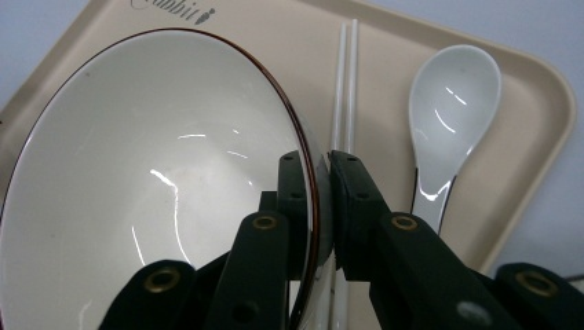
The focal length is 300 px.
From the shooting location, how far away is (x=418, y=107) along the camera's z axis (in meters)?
0.161

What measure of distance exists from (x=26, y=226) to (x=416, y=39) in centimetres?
23.7

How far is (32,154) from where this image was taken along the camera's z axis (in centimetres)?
14.5

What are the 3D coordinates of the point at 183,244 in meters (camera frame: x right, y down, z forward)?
(-0.064, 0.047, 0.178)

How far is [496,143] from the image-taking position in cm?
15.7

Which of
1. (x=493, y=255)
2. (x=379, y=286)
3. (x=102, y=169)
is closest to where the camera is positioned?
(x=379, y=286)

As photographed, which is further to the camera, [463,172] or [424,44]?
[424,44]

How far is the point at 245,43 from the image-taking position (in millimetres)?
226

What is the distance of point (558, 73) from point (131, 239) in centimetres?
24.5

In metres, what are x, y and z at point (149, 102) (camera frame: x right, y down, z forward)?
(-0.074, -0.033, 0.156)

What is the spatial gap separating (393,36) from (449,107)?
6.6cm

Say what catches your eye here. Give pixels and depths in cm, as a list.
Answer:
- white ceramic spoon (452,103): 15.5 cm
- chopsticks (351,88): 18.8 cm
- bowl (150,186): 17.8 cm

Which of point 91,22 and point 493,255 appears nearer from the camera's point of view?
point 493,255

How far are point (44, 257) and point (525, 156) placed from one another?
0.249 m

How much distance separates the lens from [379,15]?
19.0cm

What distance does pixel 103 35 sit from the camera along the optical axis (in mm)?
280

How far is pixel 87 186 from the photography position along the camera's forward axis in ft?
0.546

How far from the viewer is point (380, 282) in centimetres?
7.0
